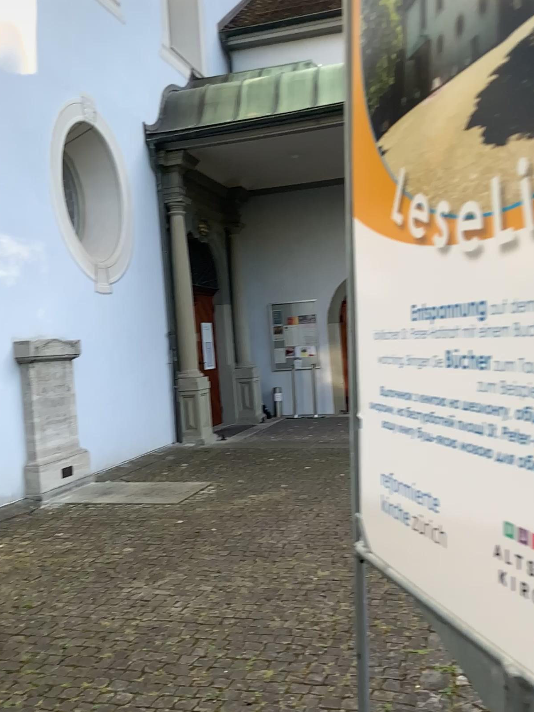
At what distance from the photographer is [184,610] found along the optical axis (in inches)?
148

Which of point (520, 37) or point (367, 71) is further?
point (367, 71)

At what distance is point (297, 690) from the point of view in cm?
276

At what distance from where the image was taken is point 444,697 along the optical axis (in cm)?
264

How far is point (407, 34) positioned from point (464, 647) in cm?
78

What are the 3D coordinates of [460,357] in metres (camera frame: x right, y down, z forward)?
(0.23, 0.00, 0.84)

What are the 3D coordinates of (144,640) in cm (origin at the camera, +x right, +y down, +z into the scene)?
(-58, 135, 337)

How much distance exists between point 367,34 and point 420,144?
0.86 ft

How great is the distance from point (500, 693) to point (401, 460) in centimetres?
31

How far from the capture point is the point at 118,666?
3.09 meters

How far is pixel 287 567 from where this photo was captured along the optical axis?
14.4ft

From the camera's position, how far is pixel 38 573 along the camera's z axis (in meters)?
4.65

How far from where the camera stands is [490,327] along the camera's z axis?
2.56 feet

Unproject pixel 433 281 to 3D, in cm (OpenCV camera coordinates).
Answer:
(21, -9, 89)

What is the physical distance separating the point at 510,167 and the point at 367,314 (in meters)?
0.35

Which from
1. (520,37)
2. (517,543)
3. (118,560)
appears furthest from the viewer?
(118,560)

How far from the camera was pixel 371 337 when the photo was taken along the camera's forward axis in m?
1.05

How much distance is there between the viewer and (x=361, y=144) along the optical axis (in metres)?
1.09

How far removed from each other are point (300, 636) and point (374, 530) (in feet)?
8.02

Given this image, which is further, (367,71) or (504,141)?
(367,71)

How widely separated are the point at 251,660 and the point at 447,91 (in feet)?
9.12

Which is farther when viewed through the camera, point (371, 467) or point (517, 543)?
point (371, 467)

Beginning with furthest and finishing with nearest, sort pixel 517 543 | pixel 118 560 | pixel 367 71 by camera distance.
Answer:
pixel 118 560
pixel 367 71
pixel 517 543
